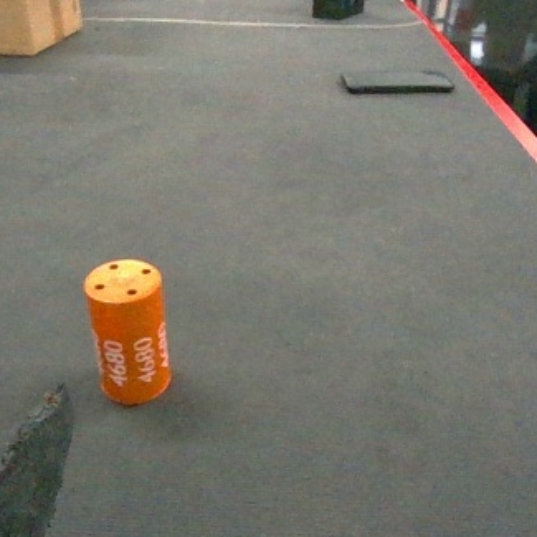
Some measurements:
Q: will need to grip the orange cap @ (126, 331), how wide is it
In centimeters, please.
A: around 4.3 centimeters
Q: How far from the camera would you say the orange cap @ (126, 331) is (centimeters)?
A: around 38.3 centimeters
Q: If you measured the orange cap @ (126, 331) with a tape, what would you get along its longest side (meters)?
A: around 0.092 meters
